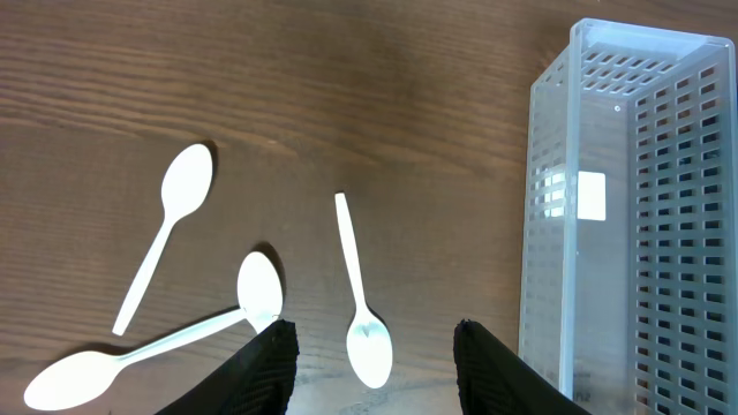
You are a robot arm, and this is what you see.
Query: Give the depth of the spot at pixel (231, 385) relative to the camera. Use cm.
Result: Estimated at 6.1 centimeters.
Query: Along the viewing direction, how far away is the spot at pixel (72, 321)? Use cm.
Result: Somewhere near 30.2 centimeters.
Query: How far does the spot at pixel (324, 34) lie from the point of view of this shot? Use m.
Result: The spot at pixel (324, 34) sits about 0.350 meters away.
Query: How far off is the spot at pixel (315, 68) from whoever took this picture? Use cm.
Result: It's about 34.5 centimeters away.
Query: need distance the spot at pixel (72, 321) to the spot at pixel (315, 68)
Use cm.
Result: 29.6 centimeters or so.
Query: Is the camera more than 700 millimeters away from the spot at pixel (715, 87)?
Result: Nope
